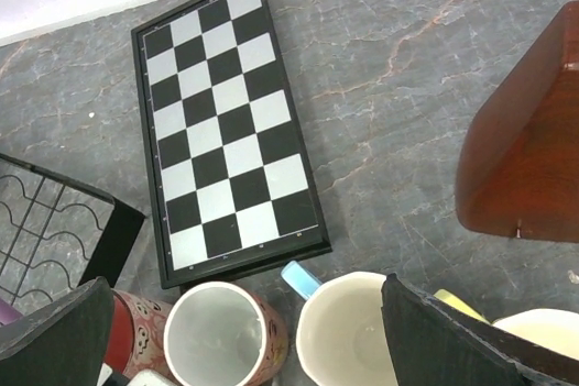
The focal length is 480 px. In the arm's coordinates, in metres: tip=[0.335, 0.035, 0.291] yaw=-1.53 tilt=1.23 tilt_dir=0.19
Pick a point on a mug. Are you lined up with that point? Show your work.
Mug: at (345, 360)
Going straight down, the gripper lands at: (358, 344)
Error right in the picture ~ -0.007 m
Error up in the picture ~ -0.012 m
Picture right, in the arm's axes = (cos(yaw), sin(yaw)) = (cos(-1.53), sin(-1.53)) = (0.041, -0.999)
Picture up, in the arm's axes = (-sin(yaw), cos(yaw)) = (0.999, 0.041)
Move = error right * picture right + error up * picture up = -0.007 * (0.041, -0.999) + (-0.012) * (0.999, 0.041) = (-0.012, 0.007) m
New position = tip + move = (0.335, 0.035) + (-0.012, 0.007) = (0.323, 0.042) m
Length of the move = sqrt((-0.012)**2 + 0.007**2) = 0.014 m
Lined up (within 0.02 m)? 0.014 < 0.02, so yes
